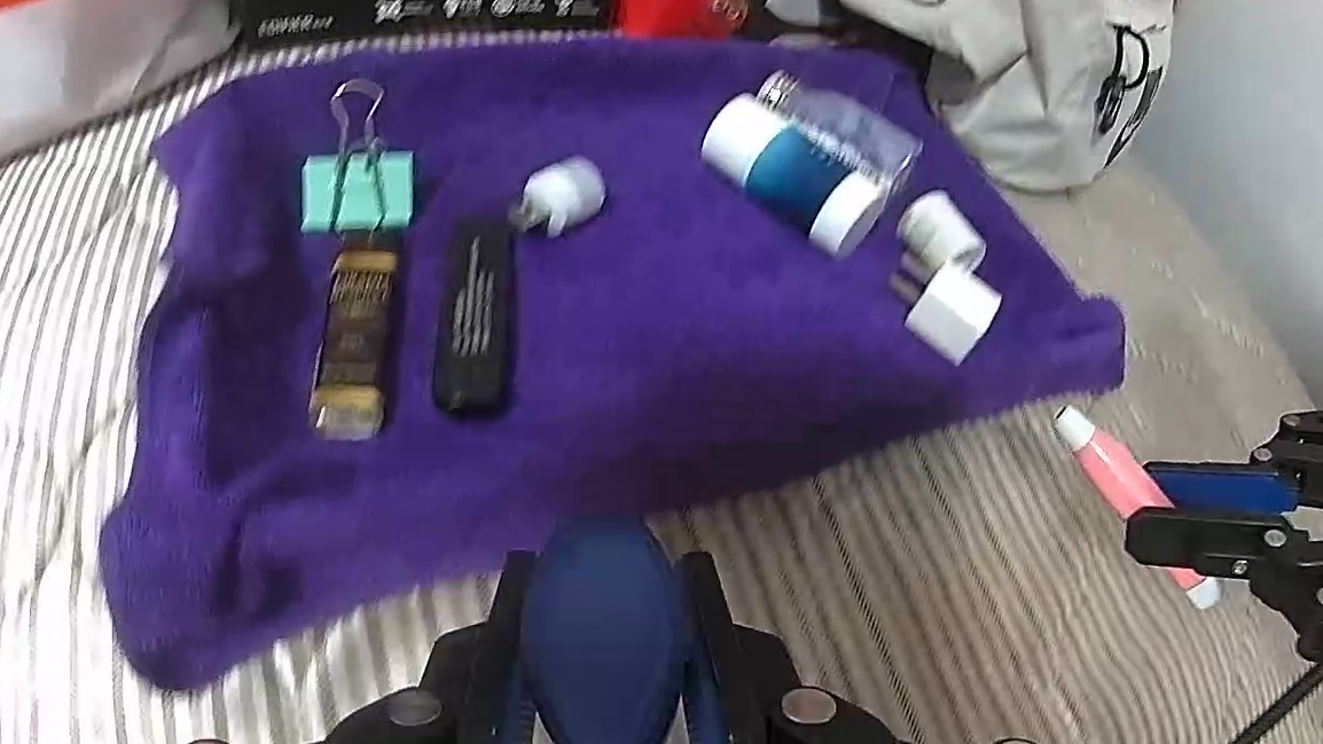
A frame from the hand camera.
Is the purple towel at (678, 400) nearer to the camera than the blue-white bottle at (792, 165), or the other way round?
The purple towel is closer to the camera.
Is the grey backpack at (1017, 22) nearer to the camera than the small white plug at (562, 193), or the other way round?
The small white plug is closer to the camera.
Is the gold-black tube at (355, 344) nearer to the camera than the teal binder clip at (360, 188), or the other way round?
The gold-black tube is closer to the camera.
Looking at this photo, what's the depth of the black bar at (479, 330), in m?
Estimated at 0.218 m.
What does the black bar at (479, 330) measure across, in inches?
I'd put it at 1.0 in.
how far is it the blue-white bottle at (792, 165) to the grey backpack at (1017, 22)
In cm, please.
About 18.5 cm.
